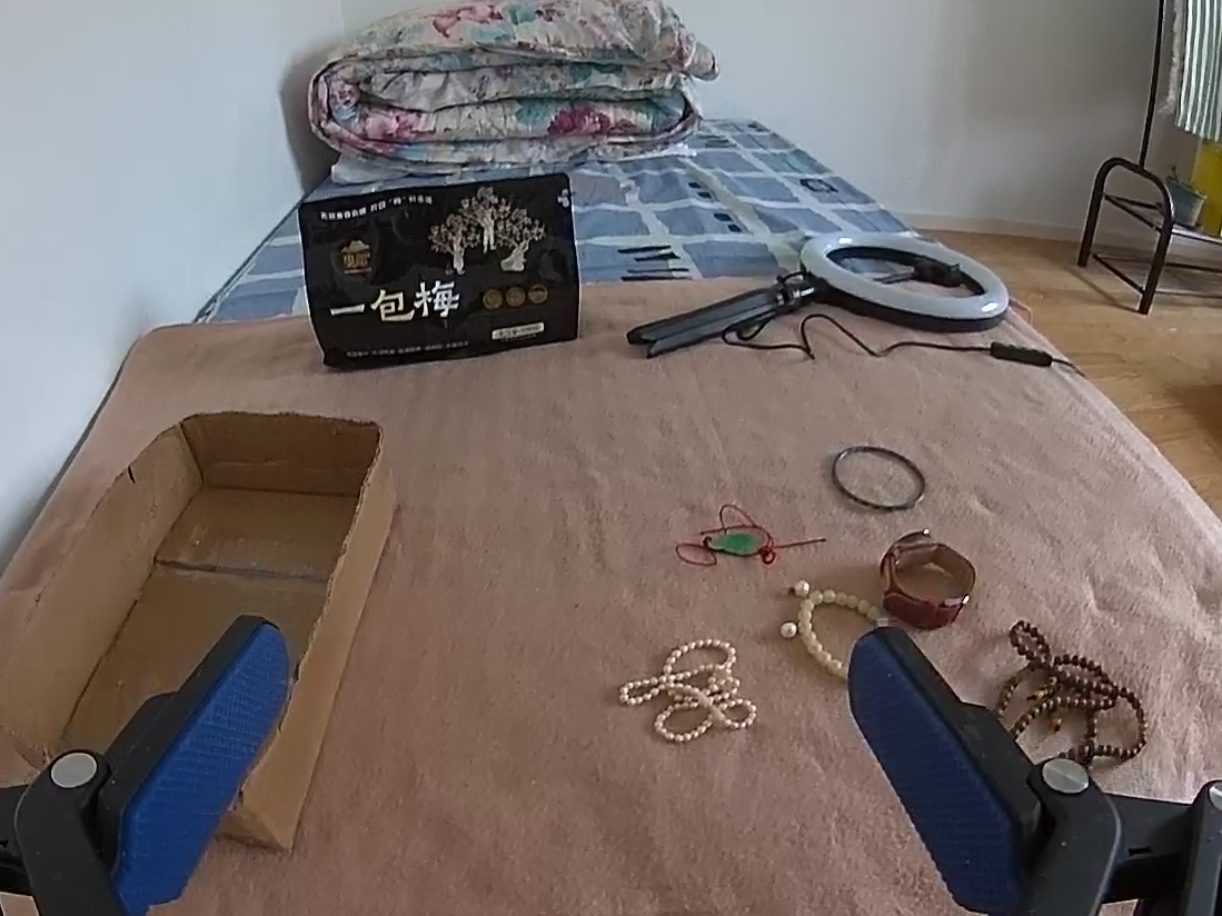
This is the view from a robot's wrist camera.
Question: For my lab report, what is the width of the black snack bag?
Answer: 15.8 cm.

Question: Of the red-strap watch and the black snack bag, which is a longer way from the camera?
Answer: The black snack bag.

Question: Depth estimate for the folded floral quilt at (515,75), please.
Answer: 108.9 cm.

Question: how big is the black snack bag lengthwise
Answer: 23.4 cm.

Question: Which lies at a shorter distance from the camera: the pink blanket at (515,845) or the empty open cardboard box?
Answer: The pink blanket.

